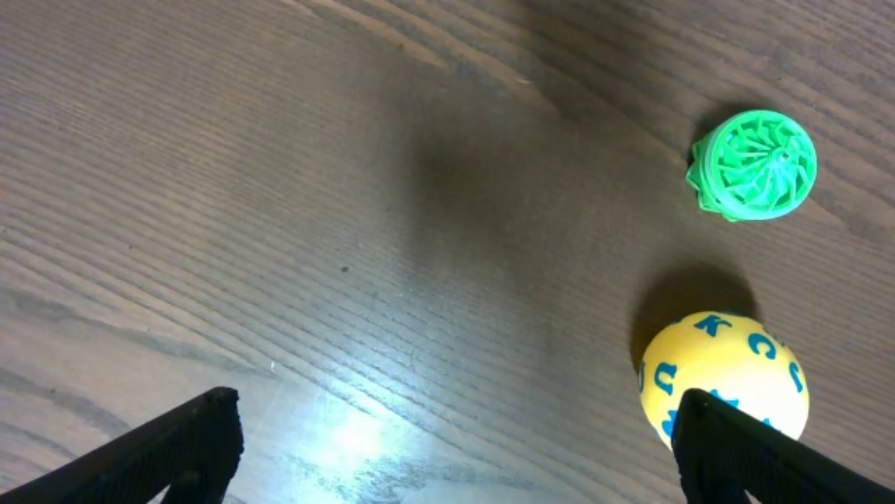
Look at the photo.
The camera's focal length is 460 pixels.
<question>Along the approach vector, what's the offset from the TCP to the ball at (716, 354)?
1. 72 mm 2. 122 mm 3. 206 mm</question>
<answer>1.</answer>
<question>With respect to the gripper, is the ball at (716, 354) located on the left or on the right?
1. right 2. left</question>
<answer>1.</answer>
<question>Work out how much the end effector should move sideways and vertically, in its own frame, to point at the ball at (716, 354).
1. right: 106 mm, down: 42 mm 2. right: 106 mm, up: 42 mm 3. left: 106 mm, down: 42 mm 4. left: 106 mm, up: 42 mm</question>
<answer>1.</answer>
